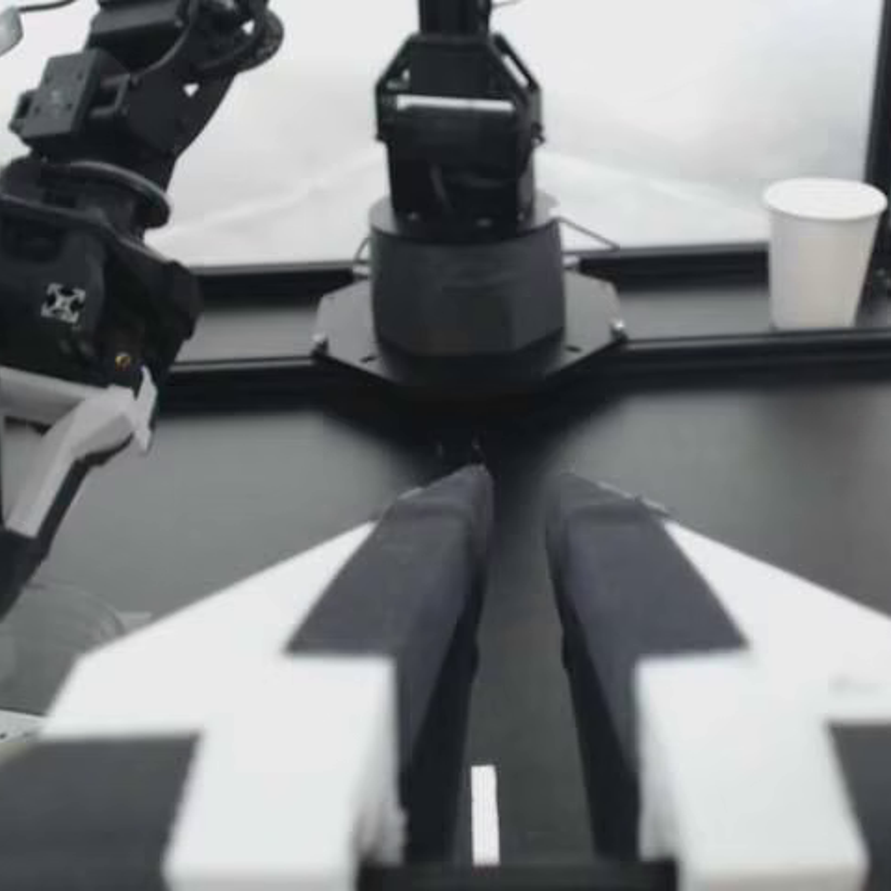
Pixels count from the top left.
Q1. Looking at the picture, what's the actual width of the cup @ (x=825, y=221)?
A1. About 6.1 centimetres across.

